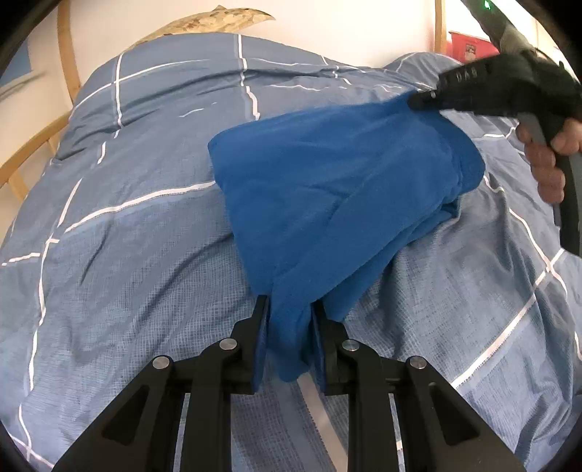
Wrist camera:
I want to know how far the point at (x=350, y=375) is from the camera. Approximately 63 millimetres.
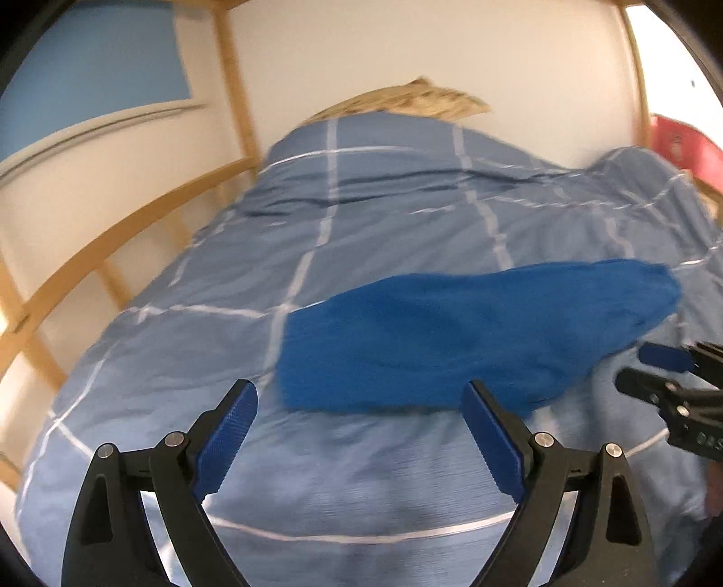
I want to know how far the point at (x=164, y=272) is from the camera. Approximately 563 millimetres.
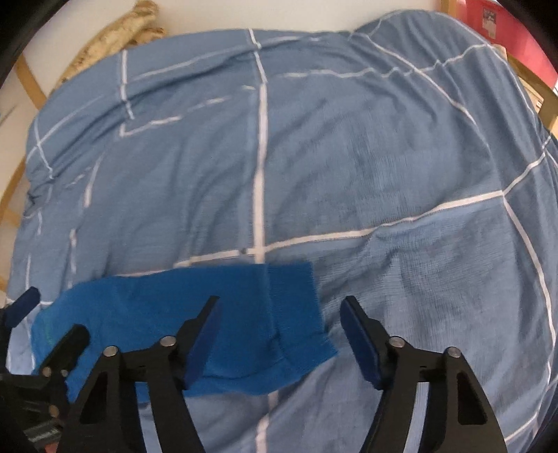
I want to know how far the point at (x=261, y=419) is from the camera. Approximately 132 millimetres.
